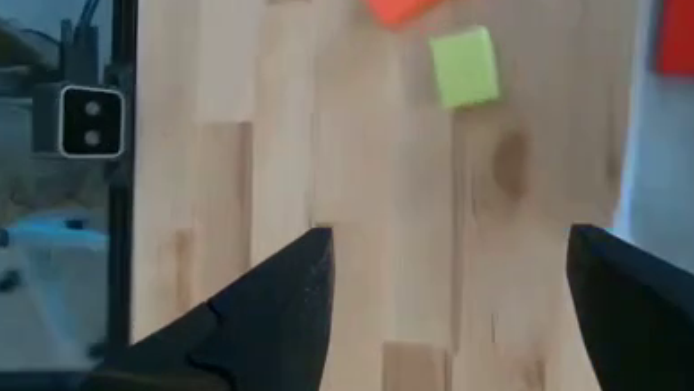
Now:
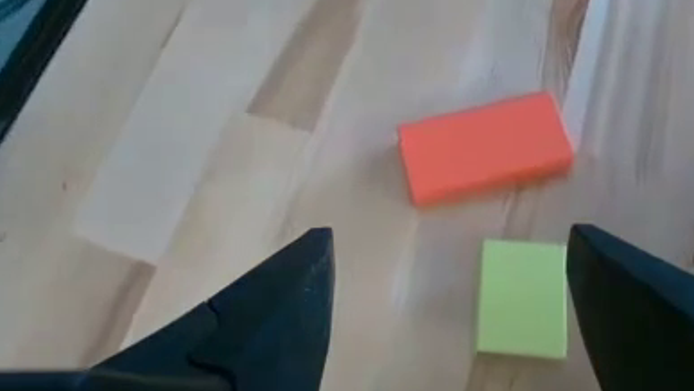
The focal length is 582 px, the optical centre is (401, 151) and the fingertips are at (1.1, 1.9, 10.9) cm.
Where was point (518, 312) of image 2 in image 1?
[465, 79]
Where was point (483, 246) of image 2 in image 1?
[432, 46]
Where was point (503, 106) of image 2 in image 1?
out of view
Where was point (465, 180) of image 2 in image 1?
[414, 2]
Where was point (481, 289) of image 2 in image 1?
[437, 73]
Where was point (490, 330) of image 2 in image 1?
[450, 95]
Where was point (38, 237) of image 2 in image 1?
[182, 128]
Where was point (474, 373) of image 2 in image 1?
[454, 123]
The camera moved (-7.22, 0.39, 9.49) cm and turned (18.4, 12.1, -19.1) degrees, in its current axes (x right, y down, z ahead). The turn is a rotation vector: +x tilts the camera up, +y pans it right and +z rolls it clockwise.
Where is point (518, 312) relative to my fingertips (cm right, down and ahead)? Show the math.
Match in image 1: (465, 79)
Lens distortion: small
With the camera's turn undone = (465, 79) rotated by (-18.4, -12.1, 19.1) degrees = (332, 270)
Shift in x = 332 - 518 = -186 px
Pixels from centre = 332 - 401 = -69 px
Depth = (focal length × move right - pixels from centre × move ahead) / shift = (582 × (-7.22) - (-69) × 9.49) / (-186) = (-4202.04 - (-654.81)) / (-186) = -3547.23 / (-186) = 19.1 cm
Right of the camera = (x - centre x) × depth / focal length = (518 - 401) × 19.1 / 582 = 3.8 cm
Down from the camera = (y - centre y) × depth / focal length = (312 - 151) × 19.1 / 582 = 5.3 cm
Offset = (right, down, depth) - fingertips = (3.8, 5.3, 19.1) - (1.1, 1.9, 10.9) = (2.7, 3.4, 8.2) cm
Is that point where the fingertips would close? no
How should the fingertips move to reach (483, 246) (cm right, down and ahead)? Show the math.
Match in image 1: (432, 46)
Lens distortion: small
With the camera's turn undone = (432, 46) rotated by (-18.4, -12.1, 19.1) degrees = (311, 227)
Shift in x = 311 - 483 = -172 px
Pixels from centre = 311 - 401 = -90 px
Depth = (focal length × move right - pixels from centre × move ahead) / shift = (582 × (-7.22) - (-90) × 9.49) / (-172) = (-4202.04 - (-854.1)) / (-172) = -3347.94 / (-172) = 19.5 cm
Right of the camera = (x - centre x) × depth / focal length = (483 - 401) × 19.5 / 582 = 2.7 cm
Down from the camera = (y - centre y) × depth / focal length = (246 - 151) × 19.5 / 582 = 3.2 cm
Offset = (right, down, depth) - fingertips = (2.7, 3.2, 19.5) - (1.1, 1.9, 10.9) = (1.6, 1.3, 8.6) cm
Is that point where the fingertips would close? no
